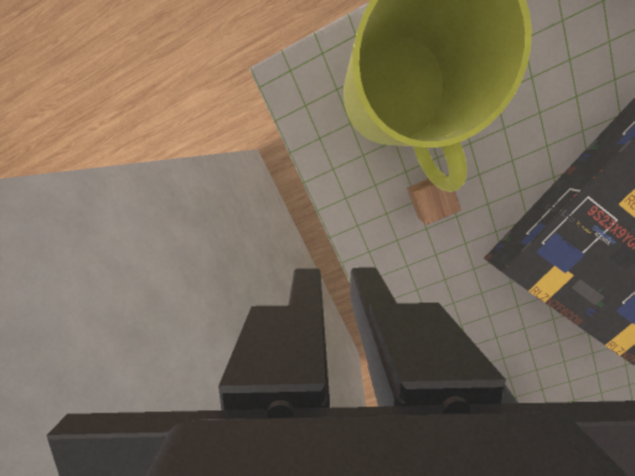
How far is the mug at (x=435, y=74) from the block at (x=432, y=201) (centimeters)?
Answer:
Somewhere around 10.0 cm.
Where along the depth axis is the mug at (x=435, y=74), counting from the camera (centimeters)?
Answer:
Approximately 23.5 cm.
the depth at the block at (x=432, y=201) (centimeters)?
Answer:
Looks like 24.5 cm.
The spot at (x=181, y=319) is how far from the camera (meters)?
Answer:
Roughly 0.392 m.
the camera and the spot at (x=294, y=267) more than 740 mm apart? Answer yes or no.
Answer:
Yes.
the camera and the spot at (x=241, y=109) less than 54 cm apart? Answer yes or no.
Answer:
No.
